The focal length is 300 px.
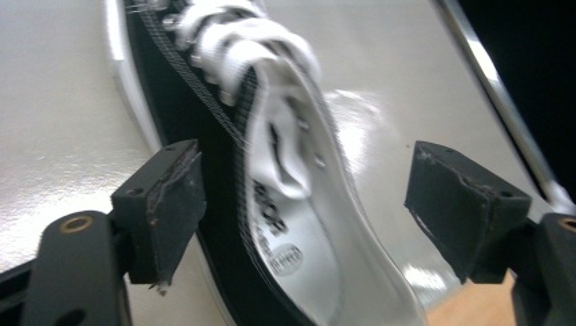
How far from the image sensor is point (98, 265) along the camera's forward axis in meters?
0.056

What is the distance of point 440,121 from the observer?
0.486 m

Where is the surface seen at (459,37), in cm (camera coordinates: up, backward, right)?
(25.4, -59.3, 35.2)

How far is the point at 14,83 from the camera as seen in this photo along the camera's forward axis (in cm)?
29.0

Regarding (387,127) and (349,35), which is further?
(349,35)

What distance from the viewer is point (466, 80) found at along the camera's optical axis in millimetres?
552

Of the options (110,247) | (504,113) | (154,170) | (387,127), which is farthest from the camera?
(504,113)

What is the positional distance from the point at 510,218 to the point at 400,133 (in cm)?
39.4

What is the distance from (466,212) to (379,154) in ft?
1.142

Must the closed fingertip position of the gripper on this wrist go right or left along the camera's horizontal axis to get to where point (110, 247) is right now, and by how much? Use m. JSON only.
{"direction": "left", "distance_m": 0.047}

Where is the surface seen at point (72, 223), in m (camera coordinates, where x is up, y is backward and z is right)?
(-0.014, -0.068, -0.050)

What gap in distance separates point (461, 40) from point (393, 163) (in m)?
0.366

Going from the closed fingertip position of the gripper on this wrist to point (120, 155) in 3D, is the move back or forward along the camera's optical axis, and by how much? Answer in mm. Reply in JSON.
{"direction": "forward", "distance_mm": 191}

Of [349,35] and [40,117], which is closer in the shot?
[40,117]

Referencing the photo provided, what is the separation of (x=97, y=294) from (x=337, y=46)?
466mm

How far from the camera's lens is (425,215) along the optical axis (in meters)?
0.096

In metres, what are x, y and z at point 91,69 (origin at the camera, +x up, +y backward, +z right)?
(0.101, -0.319, -0.213)

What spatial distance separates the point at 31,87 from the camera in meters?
0.294

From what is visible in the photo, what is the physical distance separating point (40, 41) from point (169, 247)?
359 mm

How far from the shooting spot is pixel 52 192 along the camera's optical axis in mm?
275

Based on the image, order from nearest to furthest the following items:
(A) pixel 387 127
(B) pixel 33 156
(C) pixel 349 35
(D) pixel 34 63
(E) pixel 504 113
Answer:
(B) pixel 33 156, (D) pixel 34 63, (A) pixel 387 127, (C) pixel 349 35, (E) pixel 504 113

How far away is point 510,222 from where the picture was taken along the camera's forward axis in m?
0.070

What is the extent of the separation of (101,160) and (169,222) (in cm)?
26.8

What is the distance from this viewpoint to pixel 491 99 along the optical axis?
1.824 feet

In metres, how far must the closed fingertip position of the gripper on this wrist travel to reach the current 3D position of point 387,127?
0.359

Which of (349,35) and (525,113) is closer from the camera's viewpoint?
(349,35)

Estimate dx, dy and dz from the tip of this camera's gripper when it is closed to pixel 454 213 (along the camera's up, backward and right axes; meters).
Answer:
(-0.008, 0.030, 0.037)
